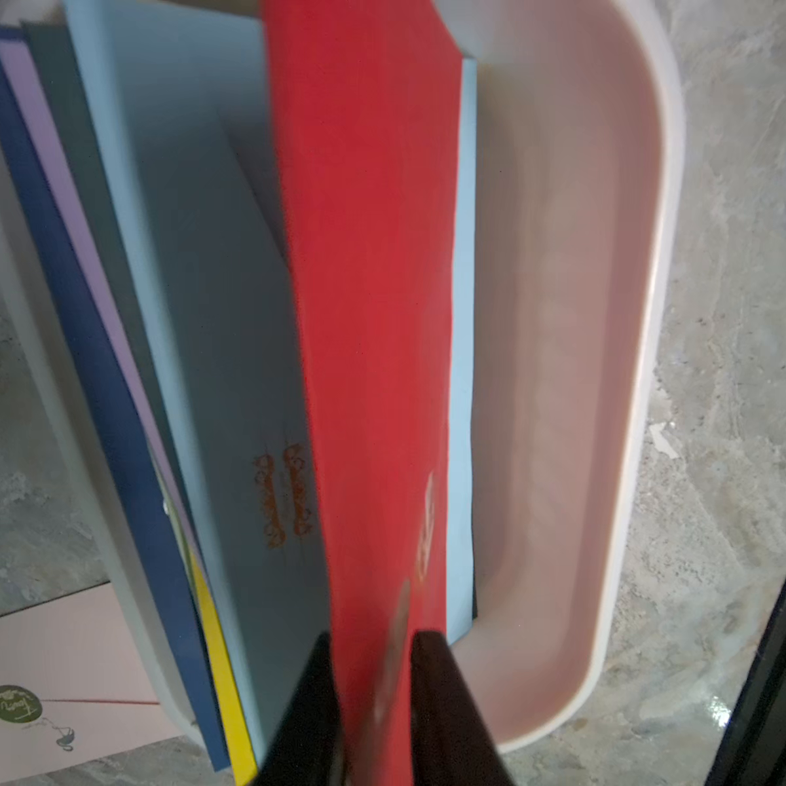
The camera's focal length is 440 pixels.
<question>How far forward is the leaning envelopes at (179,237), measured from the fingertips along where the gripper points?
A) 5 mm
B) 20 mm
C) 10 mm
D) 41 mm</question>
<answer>D</answer>
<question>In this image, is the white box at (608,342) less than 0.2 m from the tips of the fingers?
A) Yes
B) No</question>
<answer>A</answer>
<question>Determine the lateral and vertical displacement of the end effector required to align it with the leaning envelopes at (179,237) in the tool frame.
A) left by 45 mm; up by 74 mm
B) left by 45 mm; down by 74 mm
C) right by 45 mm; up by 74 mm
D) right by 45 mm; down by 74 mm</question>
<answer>A</answer>
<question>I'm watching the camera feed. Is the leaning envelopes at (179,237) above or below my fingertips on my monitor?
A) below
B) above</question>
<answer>B</answer>
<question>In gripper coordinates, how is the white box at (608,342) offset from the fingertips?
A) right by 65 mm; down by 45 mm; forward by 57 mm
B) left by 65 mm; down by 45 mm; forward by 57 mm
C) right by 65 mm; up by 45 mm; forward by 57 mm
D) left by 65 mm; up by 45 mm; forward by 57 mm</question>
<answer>C</answer>
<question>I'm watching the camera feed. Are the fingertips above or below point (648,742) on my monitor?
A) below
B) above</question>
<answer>B</answer>
